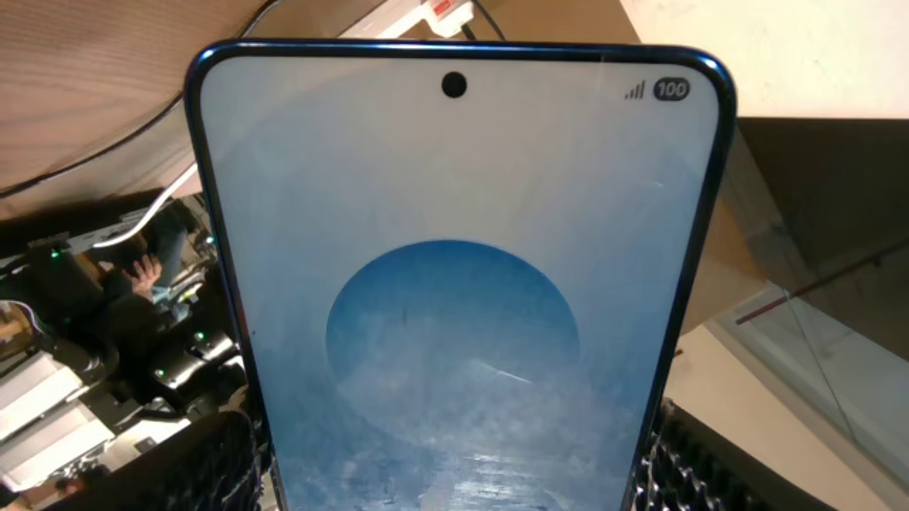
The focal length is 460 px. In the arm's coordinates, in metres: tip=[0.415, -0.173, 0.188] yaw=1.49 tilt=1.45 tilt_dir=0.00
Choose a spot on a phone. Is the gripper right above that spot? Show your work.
Phone: at (462, 186)
Spot straight below the gripper: (453, 418)
Gap right in the picture ≈ 0.030 m
Gap up in the picture ≈ 0.009 m
Picture right, in the arm's axes = (cos(yaw), sin(yaw)) = (cos(1.49), sin(1.49)) = (0.081, 0.997)
Picture up, in the arm's axes = (-sin(yaw), cos(yaw)) = (-0.997, 0.081)
Move = gap right × picture right + gap up × picture up = 0.030 × (0.081, 0.997) + 0.009 × (-0.997, 0.081) = (-0.007, 0.031) m
Goal = tip + move = (0.415, -0.173) + (-0.007, 0.031) = (0.408, -0.142) m
Distance to move = √((-0.007)² + 0.031²) = 0.032 m
Lined up (within 0.02 m)? 0.032 ≥ 0.02, so no
